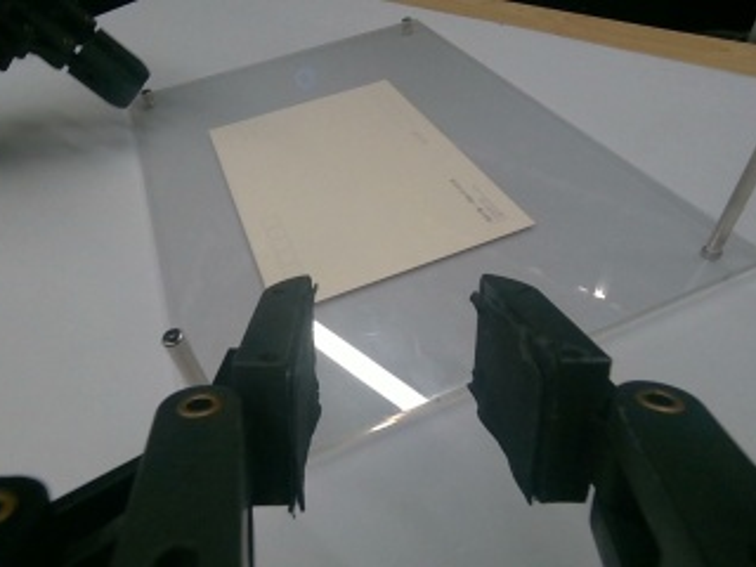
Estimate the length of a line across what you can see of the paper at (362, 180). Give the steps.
True size ≈ 13.2 cm
Opposite edges: (244, 223), (455, 148)
Size in the image = √((455 − 244)² + (223 − 148)²) = 224 px
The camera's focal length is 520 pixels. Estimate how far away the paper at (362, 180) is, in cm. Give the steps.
Depth = focal length × true size ÷ size in the image = 520 × 13.2 ÷ 224 = 30.6 cm
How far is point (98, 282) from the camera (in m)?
0.259
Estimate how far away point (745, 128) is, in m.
0.291
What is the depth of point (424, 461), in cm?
17.7
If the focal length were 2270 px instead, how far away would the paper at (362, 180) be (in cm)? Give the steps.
Depth = focal length × true size ÷ size in the image = 2270 × 13.2 ÷ 224 = 133.8 cm
